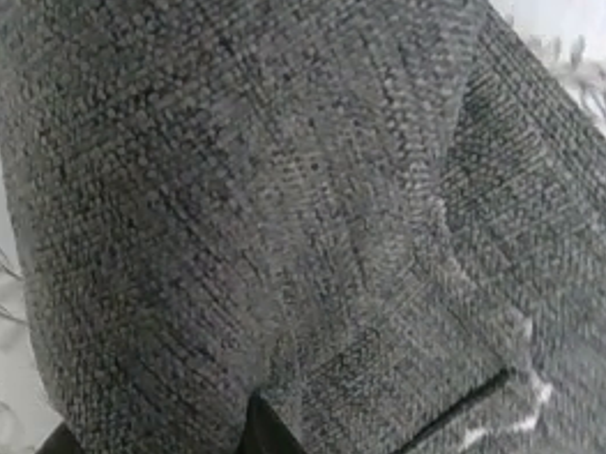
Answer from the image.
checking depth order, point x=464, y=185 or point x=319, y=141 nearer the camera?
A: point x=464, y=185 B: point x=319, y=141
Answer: B
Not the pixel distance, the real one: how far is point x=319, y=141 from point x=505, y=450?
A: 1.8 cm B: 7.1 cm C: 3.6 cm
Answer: B
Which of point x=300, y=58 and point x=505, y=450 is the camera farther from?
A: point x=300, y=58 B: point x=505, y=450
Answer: B
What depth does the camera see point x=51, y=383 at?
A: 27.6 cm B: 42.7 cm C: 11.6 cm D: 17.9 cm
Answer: C
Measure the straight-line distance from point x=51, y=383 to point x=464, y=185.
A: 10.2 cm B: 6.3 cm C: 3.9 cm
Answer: B
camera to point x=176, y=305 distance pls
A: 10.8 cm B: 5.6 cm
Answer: A
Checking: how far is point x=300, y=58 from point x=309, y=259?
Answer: 2.6 cm.
